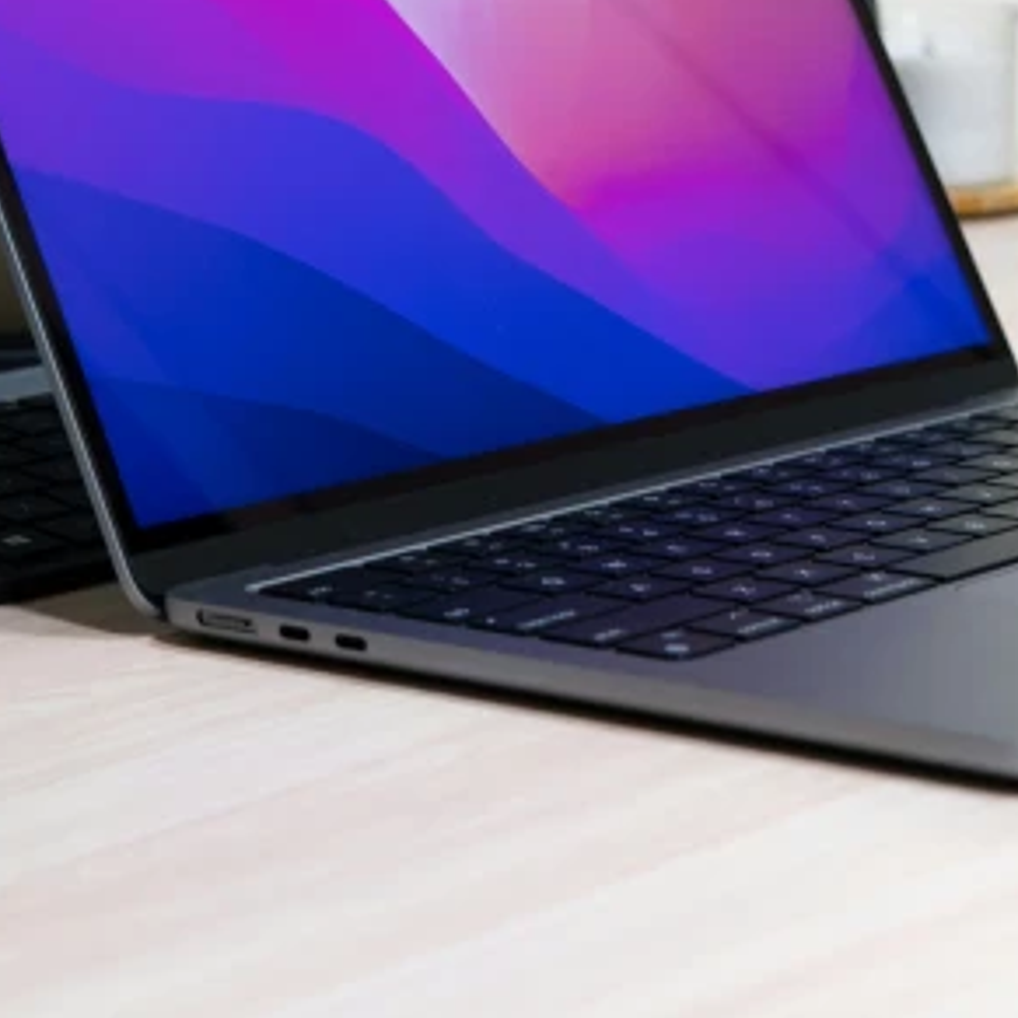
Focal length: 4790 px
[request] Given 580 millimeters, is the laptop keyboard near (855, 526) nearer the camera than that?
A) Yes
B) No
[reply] B
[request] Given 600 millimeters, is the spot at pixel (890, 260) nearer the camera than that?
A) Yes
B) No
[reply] B
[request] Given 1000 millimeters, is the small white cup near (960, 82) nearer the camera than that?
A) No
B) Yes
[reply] A
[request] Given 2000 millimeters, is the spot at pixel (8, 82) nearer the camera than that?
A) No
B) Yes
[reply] B
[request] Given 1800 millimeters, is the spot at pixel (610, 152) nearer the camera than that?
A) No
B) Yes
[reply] B
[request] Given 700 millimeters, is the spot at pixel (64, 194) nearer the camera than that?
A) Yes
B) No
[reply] B
